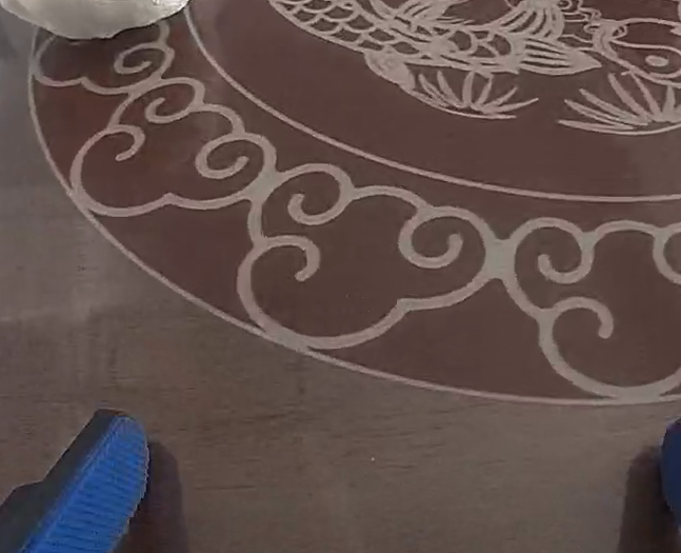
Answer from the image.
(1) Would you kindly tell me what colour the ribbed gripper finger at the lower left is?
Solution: The ribbed gripper finger is blue.
(2) Please tell me whether point (75, 515) or point (467, 408) is farther from the camera.
Solution: point (467, 408)
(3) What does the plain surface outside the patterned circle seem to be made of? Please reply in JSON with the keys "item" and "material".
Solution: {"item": "plain surface outside the circle", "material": "wood or wood-effect finish"}
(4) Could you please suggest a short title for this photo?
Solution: Swirling cloud border on a tabletop
(5) depth of point (117, 53)
Solution: 18.6 centimeters
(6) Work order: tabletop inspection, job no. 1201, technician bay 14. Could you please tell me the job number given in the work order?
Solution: The job number is 1201.
(7) Is the point at (414, 329) less than 6.1 centimeters from the camera?
Solution: no
(8) how far away is point (473, 359) from the camera in this shot
Solution: 12.7 centimeters
